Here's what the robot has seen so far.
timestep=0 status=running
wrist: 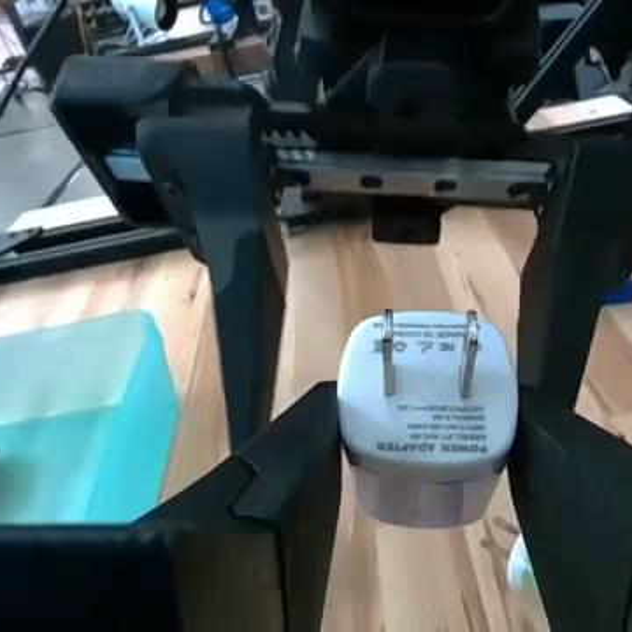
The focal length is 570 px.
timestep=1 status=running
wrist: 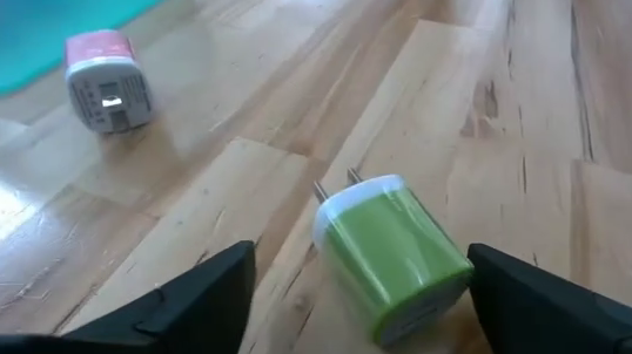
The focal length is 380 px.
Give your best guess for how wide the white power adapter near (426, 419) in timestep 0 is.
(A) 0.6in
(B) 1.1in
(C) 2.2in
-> (B)
